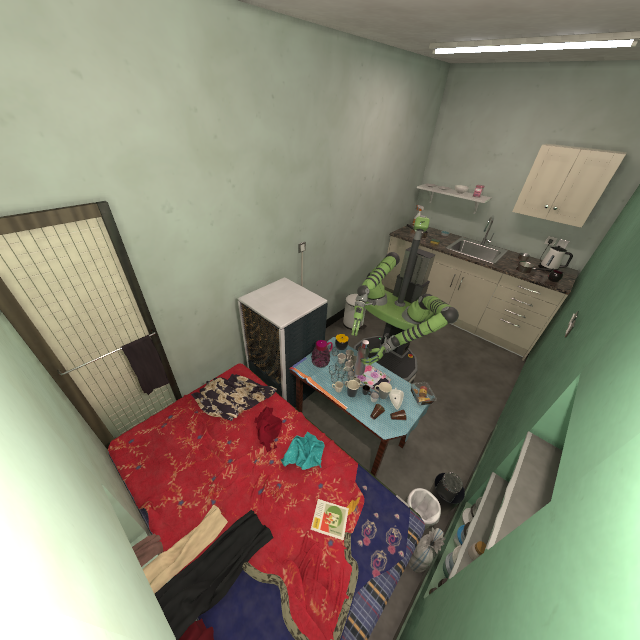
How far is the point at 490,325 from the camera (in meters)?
3.274

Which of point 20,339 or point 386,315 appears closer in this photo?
point 20,339

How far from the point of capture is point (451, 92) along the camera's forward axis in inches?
121.35

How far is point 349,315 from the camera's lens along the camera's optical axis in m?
3.375

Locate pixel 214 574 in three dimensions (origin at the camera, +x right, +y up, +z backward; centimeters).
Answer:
(-49.0, -118.3, -134.1)

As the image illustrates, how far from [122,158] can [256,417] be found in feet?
5.379

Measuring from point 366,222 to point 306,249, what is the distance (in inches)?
36.53

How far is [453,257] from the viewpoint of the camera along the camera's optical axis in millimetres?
3230

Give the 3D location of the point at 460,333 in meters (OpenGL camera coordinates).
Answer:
(1.719, -0.165, -3.530)

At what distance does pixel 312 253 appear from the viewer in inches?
105.42

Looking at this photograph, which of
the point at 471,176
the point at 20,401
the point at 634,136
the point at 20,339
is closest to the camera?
the point at 20,401

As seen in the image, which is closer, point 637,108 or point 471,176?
point 637,108

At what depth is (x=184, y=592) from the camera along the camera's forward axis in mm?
1237

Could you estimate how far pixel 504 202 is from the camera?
10.428ft

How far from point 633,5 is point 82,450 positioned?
110.76 inches

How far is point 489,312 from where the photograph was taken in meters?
3.220

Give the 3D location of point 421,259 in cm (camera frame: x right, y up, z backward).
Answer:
(77.5, 46.2, -220.2)

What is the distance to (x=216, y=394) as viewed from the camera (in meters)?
2.037

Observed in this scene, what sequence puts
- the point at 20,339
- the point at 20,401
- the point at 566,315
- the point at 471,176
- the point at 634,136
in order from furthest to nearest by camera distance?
the point at 471,176
the point at 634,136
the point at 566,315
the point at 20,339
the point at 20,401

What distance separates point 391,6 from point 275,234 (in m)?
1.379

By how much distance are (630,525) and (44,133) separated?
6.462ft

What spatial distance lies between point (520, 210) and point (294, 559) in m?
3.494

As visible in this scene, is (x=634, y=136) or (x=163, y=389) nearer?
(x=163, y=389)
